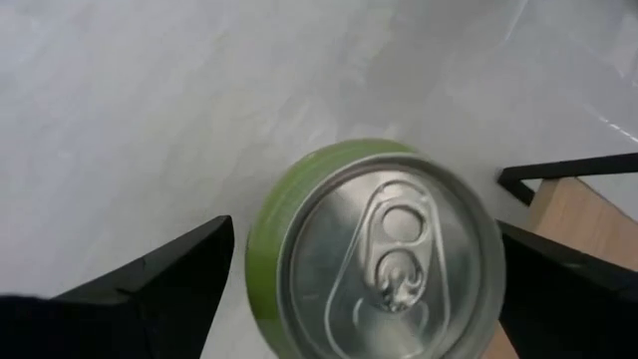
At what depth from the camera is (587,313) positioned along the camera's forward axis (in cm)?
6.2

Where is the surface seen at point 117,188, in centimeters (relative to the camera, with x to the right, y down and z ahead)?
(-10.7, 0.4, 17.1)

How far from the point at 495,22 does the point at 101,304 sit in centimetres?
27.5

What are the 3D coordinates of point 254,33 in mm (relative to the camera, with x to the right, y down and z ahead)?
(-38, -88, 191)

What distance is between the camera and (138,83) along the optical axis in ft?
0.576

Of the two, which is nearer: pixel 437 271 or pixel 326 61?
pixel 437 271

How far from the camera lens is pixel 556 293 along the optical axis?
0.226 ft

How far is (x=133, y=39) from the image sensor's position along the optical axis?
176 millimetres

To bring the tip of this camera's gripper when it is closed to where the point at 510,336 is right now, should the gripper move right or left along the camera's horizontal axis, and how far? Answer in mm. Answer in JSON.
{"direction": "right", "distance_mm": 40}

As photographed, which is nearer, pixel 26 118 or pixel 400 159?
pixel 400 159

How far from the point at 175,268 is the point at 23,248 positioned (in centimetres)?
14.6

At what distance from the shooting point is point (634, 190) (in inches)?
9.85

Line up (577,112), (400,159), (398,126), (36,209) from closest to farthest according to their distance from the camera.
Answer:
(400,159)
(36,209)
(398,126)
(577,112)

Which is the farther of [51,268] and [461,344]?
[51,268]

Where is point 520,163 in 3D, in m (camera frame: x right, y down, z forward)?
(0.143, -0.013, 0.227)

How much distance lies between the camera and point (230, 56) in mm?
188

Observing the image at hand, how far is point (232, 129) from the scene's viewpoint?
0.609 ft

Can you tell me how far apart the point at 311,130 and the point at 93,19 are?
0.132 m

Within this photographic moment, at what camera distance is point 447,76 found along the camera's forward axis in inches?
8.60

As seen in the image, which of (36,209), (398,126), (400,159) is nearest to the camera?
(400,159)

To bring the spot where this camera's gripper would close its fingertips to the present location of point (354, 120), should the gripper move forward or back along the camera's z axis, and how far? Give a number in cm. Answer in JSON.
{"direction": "forward", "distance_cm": 9.3}

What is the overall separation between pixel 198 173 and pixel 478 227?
0.149m

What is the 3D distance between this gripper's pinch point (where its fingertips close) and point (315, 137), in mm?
99

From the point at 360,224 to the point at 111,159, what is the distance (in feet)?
0.517

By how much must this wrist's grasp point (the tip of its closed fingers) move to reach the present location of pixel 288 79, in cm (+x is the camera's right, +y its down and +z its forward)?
(-2.9, -8.0, 8.5)

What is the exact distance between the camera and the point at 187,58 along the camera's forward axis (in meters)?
0.182

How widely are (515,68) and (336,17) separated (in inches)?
5.35
